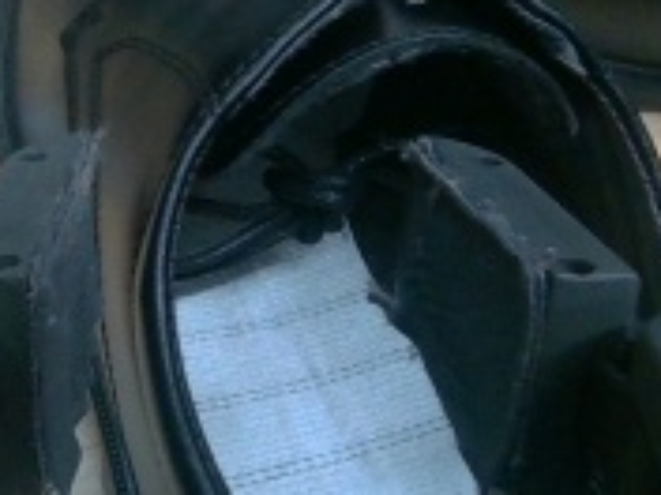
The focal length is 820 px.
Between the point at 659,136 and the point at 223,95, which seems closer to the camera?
the point at 223,95

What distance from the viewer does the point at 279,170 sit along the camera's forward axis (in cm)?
15.6

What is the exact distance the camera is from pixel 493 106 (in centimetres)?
14.9

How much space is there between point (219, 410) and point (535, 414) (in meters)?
0.11

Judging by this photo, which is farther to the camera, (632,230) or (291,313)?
(291,313)

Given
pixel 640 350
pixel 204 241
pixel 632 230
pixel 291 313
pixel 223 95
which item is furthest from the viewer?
pixel 291 313

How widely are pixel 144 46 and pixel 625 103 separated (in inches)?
3.00

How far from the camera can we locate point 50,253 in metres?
0.08

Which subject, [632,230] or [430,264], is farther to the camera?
[632,230]

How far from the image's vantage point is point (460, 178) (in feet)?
0.32

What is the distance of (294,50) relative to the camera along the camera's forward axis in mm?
106

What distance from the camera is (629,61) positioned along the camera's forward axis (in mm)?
265

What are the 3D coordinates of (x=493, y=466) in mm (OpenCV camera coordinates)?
(16, 22, 89)

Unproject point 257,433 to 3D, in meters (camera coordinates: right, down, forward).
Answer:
(-0.017, 0.041, 0.187)

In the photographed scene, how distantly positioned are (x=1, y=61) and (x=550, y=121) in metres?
0.14

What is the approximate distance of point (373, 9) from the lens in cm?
11.3

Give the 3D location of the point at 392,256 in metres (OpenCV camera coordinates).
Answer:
(0.008, 0.001, 0.118)

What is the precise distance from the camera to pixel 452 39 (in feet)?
0.39

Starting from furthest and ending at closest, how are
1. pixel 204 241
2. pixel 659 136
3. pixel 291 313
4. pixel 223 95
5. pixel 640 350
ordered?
pixel 659 136, pixel 291 313, pixel 204 241, pixel 223 95, pixel 640 350

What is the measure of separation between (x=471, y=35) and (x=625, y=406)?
6.1 cm

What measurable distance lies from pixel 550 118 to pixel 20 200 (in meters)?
0.09

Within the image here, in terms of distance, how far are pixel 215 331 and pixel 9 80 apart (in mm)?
83

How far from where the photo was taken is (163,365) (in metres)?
0.09
